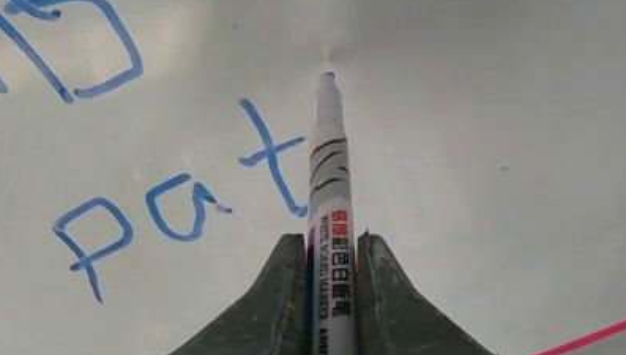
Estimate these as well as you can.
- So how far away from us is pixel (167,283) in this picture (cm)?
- Estimated at 25.2 cm.
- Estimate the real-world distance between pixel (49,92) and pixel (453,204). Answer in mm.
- Looks like 142 mm.
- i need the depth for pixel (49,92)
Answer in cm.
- It's about 20.0 cm away.
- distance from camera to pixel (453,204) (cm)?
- That's 25.0 cm.
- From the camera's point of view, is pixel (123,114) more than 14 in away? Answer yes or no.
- no
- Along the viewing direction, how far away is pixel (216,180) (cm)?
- I'd estimate 22.8 cm.
